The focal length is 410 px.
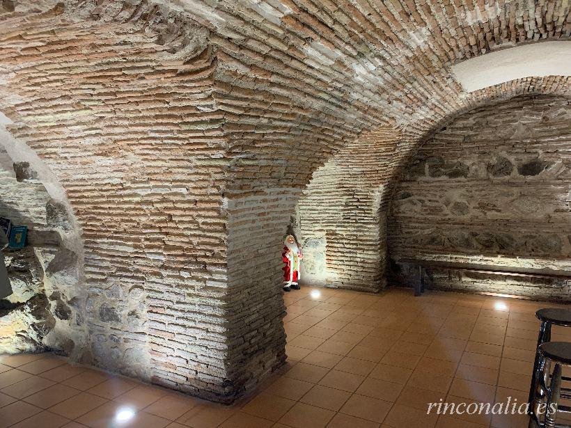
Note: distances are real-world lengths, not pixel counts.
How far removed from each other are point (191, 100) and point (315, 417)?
118 inches

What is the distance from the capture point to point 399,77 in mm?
4109

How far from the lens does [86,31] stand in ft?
7.61

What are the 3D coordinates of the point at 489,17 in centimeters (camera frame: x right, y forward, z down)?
(167, 337, -161)

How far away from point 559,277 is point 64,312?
7.49 meters

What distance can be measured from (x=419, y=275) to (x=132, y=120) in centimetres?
606

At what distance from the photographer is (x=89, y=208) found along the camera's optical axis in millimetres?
4469

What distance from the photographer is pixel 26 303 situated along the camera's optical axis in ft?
17.1

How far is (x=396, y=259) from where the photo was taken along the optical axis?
27.2ft

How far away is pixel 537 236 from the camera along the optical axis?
7156mm

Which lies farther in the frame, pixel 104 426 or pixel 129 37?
pixel 104 426

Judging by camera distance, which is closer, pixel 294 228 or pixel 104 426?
pixel 104 426

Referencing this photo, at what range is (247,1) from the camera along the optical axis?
7.30ft

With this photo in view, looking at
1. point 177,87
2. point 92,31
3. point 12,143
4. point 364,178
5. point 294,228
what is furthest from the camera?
point 294,228

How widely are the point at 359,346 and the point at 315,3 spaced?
4.25m

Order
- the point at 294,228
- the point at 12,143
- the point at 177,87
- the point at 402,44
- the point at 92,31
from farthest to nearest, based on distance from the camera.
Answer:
the point at 294,228 → the point at 12,143 → the point at 402,44 → the point at 177,87 → the point at 92,31

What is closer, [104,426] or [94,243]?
[104,426]

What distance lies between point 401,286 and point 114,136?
6457mm

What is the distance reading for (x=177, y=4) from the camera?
209 centimetres

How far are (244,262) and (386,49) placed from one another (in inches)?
93.9

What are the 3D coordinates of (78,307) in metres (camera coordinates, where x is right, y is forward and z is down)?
(-2.49, 4.95, 1.12)

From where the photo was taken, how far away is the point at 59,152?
3932 millimetres

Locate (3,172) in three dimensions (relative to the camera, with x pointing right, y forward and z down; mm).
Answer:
(-3139, 4586, -466)
